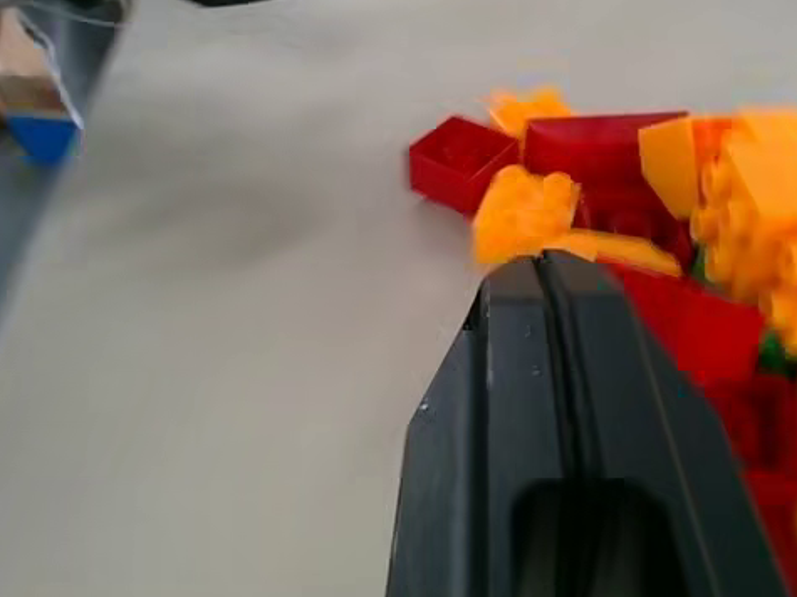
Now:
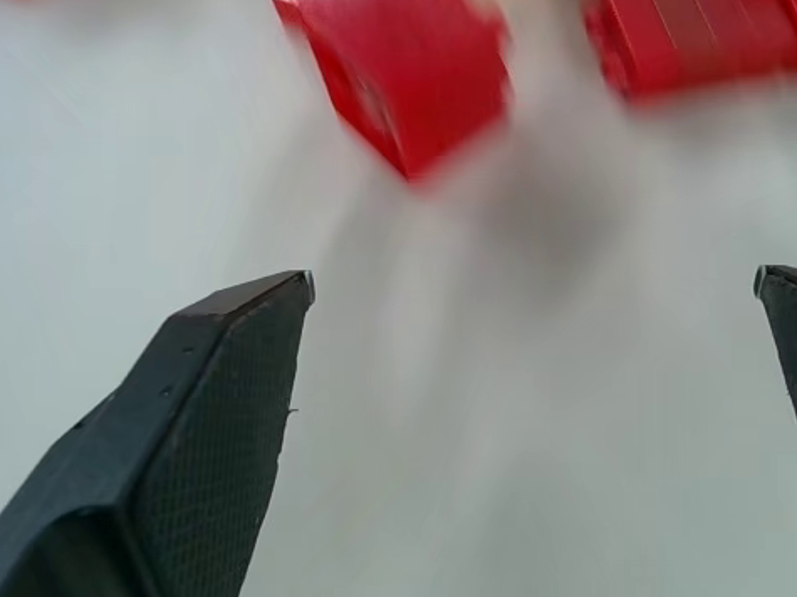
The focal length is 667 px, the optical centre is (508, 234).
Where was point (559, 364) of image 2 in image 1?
out of view
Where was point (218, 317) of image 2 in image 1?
on the gripper
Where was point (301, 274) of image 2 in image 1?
on the gripper
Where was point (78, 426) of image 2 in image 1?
on the gripper
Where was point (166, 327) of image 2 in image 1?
on the gripper
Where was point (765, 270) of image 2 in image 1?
on the gripper
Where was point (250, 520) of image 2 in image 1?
on the gripper
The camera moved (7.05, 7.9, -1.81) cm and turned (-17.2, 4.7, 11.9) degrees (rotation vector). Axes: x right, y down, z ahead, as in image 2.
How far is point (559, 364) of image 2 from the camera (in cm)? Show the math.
Same point in image 1: out of view, so can't triangulate
Depth by eye ≈ 13.8 cm
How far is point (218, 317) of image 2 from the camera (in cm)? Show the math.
Same point in image 1: it moves with the camera, so can't triangulate
Depth by eye ≈ 7.5 cm
